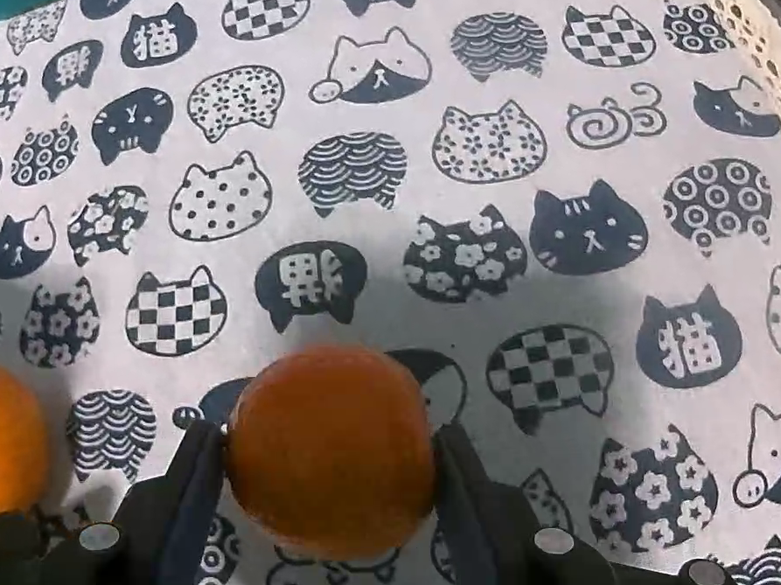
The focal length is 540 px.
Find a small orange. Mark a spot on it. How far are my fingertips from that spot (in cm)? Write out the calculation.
Where the fingertips would meet: pixel (327, 451), depth: about 12.9 cm
Small orange: pixel (329, 456), depth: about 9.7 cm
Forward = object depth - fingertip depth = 9.7 - 12.9 = -3.2 cm
Right of the fingertips: about 0.0 cm
Down from the fingertips: about -0.8 cm
Distance = sqrt(forward^2 + right^2 + down^2) = sqrt((-3.2)^2 + 0.0^2 + (-0.8)^2) = 3.3 cm
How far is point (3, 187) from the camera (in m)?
0.229
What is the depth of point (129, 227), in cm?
20.8
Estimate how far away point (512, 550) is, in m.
0.073
